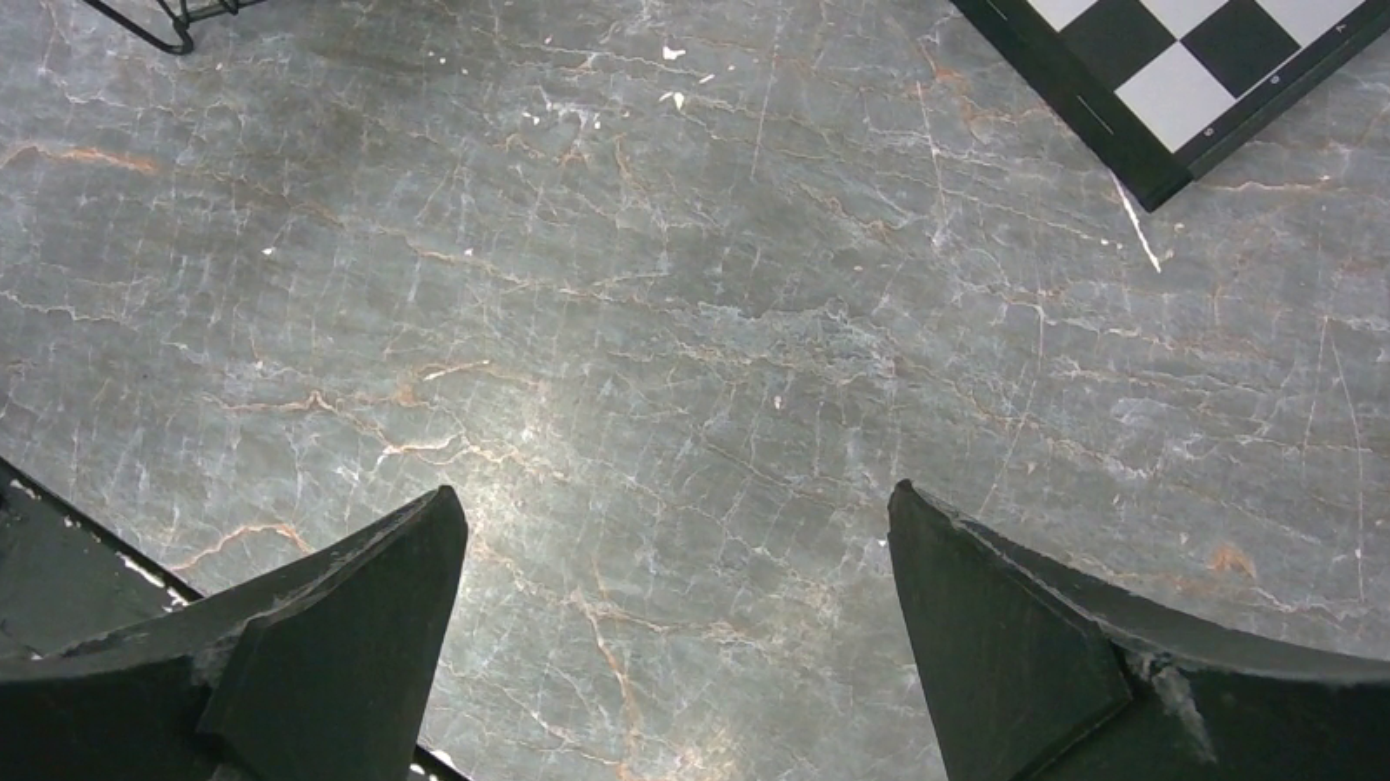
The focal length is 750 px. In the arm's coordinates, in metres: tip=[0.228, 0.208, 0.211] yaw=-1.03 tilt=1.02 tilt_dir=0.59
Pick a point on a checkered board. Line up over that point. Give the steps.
Checkered board: pixel (1164, 73)
Where the gripper would land: (712, 512)
Error right in the picture ≈ 0.196 m
Error up in the picture ≈ 0.185 m
Picture right, in the arm's axes = (cos(yaw), sin(yaw)) = (cos(-1.03), sin(-1.03)) = (0.515, -0.857)
Picture up, in the arm's axes = (-sin(yaw), cos(yaw)) = (0.857, 0.515)
Move = error right × picture right + error up × picture up = 0.196 × (0.515, -0.857) + 0.185 × (0.857, 0.515) = (0.259, -0.073) m
New position = tip + move = (0.228, 0.208) + (0.259, -0.073) = (0.487, 0.135) m
Distance to move = √(0.259² + (-0.073)²) = 0.269 m
Already lined up (within 0.02 m)? 0.269 ≥ 0.02, so no
